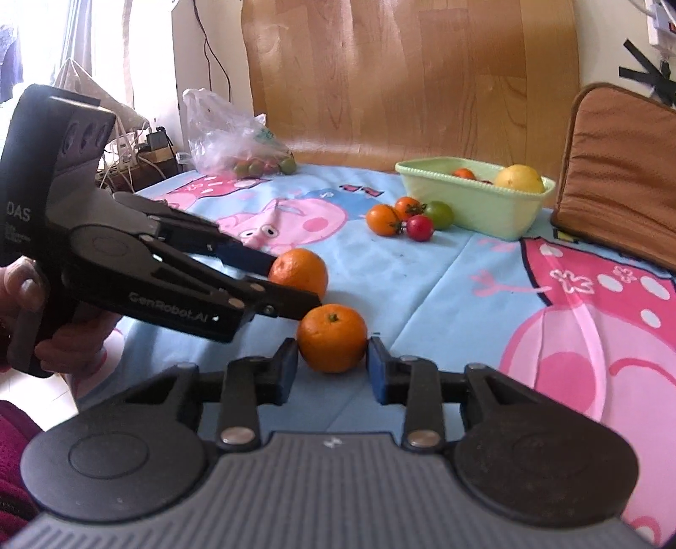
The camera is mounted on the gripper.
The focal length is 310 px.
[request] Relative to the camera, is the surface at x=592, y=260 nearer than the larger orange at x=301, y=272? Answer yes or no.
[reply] No
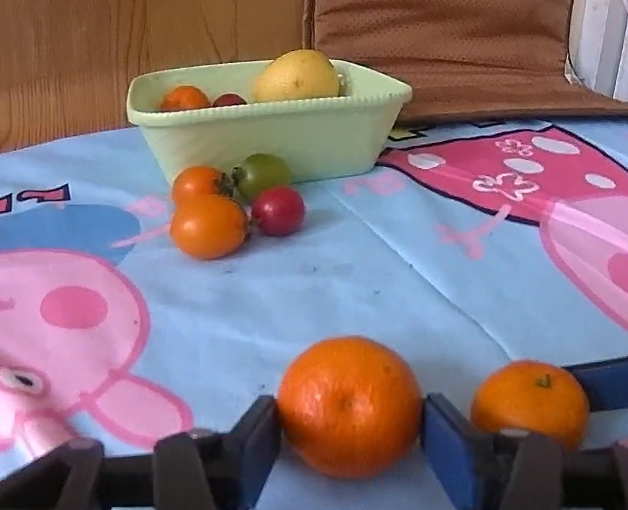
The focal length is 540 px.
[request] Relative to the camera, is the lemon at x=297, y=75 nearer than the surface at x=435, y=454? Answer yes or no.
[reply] No
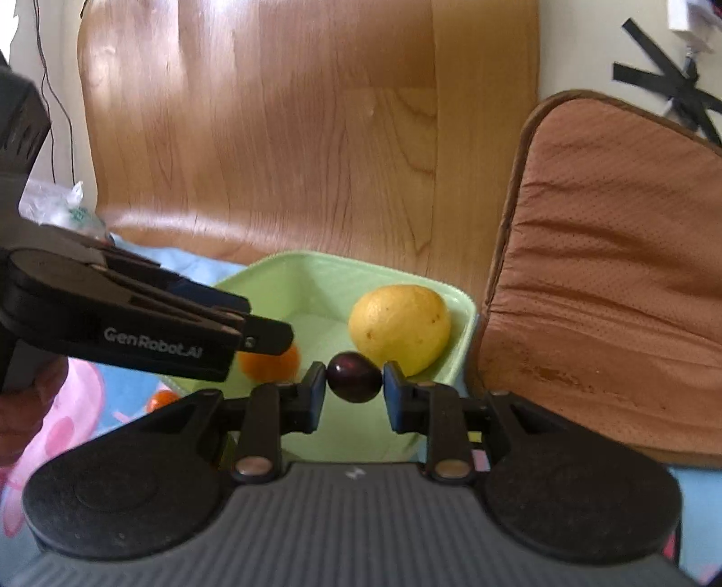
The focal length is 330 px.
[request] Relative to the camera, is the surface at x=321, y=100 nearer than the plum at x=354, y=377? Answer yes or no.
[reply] No
